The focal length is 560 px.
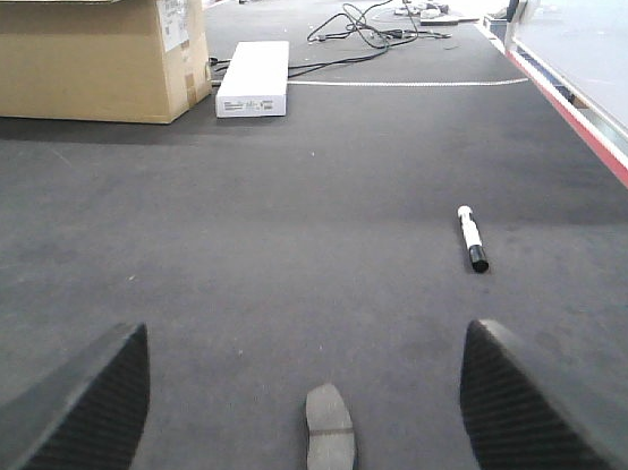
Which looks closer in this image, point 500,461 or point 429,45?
point 500,461

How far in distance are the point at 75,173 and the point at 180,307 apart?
446mm

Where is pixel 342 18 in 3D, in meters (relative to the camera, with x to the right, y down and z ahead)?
(0.126, -0.948, 2.434)

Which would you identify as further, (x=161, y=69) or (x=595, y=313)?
(x=161, y=69)

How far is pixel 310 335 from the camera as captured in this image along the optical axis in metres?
0.525

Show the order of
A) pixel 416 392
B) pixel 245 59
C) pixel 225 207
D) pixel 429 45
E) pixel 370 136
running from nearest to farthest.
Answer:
pixel 416 392 → pixel 225 207 → pixel 370 136 → pixel 245 59 → pixel 429 45

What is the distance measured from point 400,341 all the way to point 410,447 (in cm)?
11.9

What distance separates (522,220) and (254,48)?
41.08 inches

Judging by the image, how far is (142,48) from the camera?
1.041 m

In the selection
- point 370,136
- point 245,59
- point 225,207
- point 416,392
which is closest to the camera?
point 416,392

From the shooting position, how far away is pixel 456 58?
63.81 inches

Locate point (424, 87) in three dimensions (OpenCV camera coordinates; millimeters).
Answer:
(265, -354, 1343)

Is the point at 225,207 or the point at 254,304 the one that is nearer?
the point at 254,304

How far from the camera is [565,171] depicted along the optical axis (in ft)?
2.844

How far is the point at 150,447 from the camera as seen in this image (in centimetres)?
41.7

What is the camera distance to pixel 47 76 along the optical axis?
109.8cm

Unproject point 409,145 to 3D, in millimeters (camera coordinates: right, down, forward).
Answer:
(169, -158, 984)

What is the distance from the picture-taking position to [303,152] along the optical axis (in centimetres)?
96.5

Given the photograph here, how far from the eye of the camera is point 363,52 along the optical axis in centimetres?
173.9

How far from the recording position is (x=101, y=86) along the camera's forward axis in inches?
42.94

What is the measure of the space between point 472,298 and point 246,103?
0.721m

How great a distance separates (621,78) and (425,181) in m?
0.426

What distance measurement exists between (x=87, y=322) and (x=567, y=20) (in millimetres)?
1221
